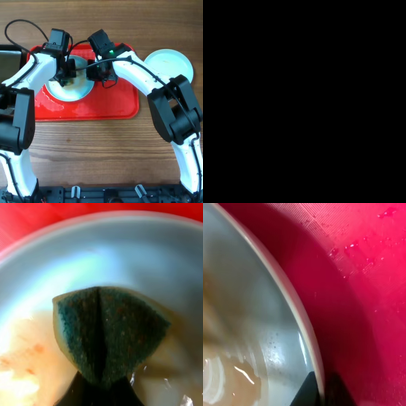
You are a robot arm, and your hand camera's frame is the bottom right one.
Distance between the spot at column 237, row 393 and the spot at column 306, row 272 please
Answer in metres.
0.069 m.
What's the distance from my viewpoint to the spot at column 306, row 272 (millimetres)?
90 mm.
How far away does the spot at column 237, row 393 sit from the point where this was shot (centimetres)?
11.7 cm.
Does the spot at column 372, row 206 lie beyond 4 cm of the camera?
Yes.
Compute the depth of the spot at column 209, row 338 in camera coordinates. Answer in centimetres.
11.5 cm.
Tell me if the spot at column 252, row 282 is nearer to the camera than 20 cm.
Yes.
